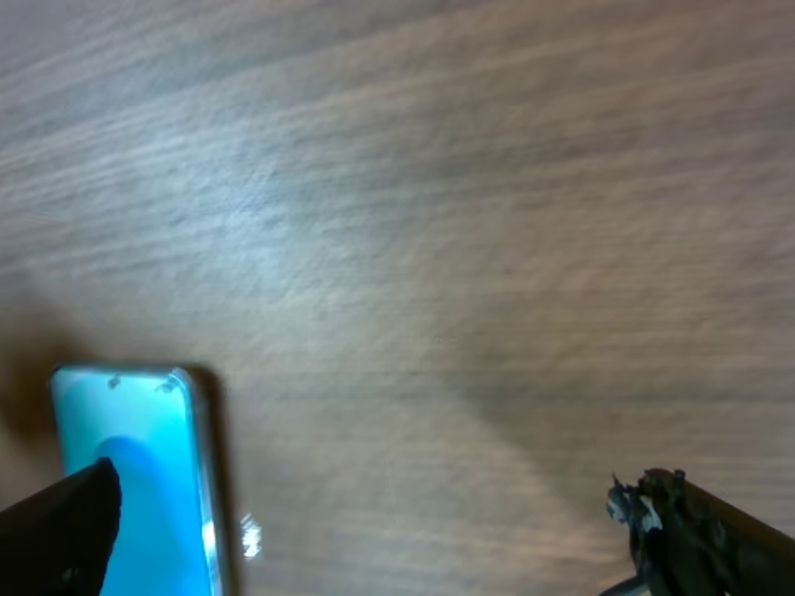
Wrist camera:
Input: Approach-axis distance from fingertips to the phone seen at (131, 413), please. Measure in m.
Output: 0.080 meters.
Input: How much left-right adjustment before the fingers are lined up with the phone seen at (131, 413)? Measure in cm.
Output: Left: 8.7 centimeters.
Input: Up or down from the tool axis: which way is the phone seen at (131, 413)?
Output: Down.
